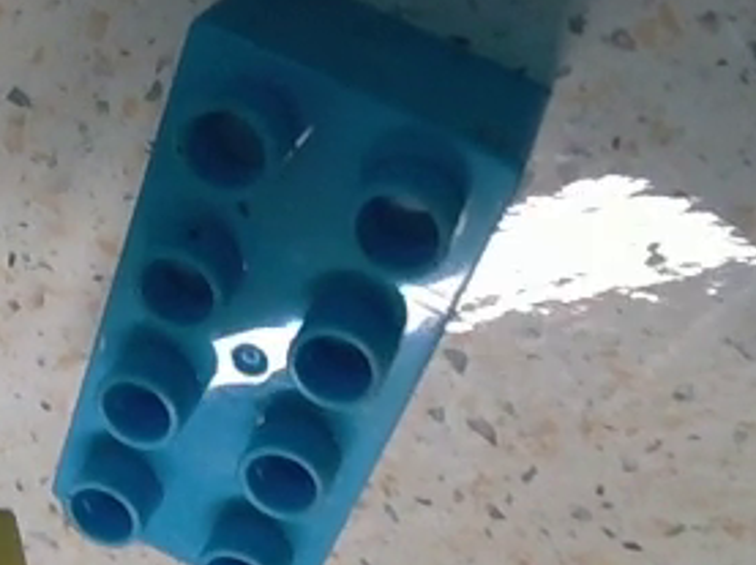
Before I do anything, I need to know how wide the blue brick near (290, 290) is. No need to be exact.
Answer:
approximately 0.03m
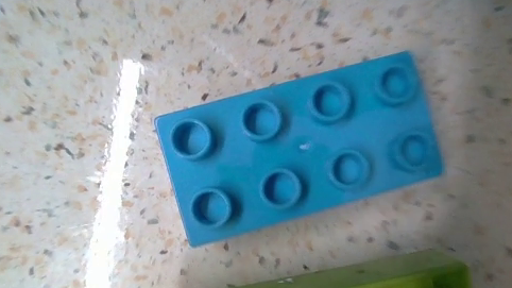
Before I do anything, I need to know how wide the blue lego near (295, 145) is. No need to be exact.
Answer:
approximately 0.03m
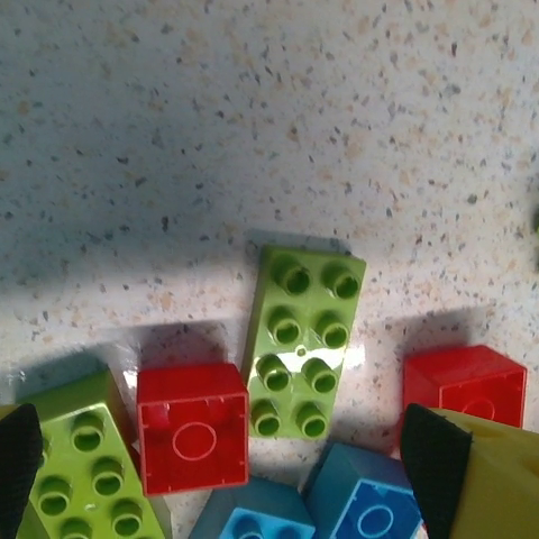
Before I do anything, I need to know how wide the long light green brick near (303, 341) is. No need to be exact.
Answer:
approximately 0.03m
